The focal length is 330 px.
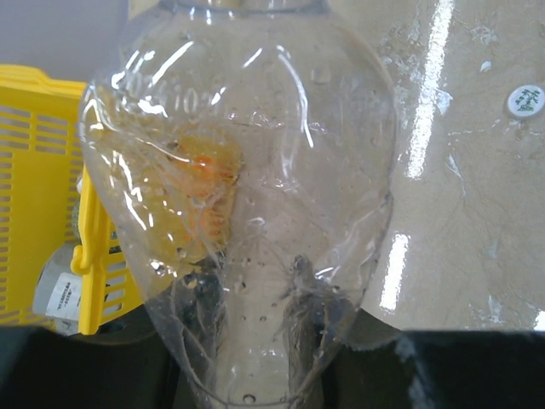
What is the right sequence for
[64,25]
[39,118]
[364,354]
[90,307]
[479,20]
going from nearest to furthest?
1. [364,354]
2. [90,307]
3. [479,20]
4. [39,118]
5. [64,25]

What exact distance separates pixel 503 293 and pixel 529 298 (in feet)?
0.068

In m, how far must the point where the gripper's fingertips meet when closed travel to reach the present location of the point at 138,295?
0.273

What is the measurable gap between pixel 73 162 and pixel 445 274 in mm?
565

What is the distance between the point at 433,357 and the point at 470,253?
36.4 centimetres

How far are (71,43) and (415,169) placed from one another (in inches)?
22.83

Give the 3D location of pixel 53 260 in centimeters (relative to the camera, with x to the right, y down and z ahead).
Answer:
(-31.1, 7.3, 45.4)

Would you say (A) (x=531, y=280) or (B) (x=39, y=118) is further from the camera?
(B) (x=39, y=118)

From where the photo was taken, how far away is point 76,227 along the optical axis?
1.635ft

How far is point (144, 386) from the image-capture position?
0.056 meters

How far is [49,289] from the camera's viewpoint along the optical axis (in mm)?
444

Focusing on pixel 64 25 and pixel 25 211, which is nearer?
pixel 25 211

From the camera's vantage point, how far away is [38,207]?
512 mm

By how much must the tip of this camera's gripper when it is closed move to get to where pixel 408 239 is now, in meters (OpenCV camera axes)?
(0.156, 0.012, 0.226)

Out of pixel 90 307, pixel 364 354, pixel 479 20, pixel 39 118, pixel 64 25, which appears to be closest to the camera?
pixel 364 354

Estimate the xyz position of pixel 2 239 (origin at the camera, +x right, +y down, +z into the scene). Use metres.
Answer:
(-0.408, 0.047, 0.486)

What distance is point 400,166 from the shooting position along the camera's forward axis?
37.4cm

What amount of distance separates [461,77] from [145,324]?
37.8 centimetres

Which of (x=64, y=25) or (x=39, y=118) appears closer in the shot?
(x=39, y=118)

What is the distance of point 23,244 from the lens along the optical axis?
1.666ft

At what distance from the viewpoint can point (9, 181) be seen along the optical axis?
1.558ft

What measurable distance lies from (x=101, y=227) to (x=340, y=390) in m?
0.287

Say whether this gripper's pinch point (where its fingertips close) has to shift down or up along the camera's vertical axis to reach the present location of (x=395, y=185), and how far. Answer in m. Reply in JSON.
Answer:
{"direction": "up", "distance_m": 0.049}

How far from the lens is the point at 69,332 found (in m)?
0.519

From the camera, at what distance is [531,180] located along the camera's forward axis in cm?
31.3

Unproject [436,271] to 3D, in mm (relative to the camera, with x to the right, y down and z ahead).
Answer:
(173, 70, 361)

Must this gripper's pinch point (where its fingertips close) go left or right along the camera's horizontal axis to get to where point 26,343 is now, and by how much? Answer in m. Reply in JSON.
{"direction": "left", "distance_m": 0.018}
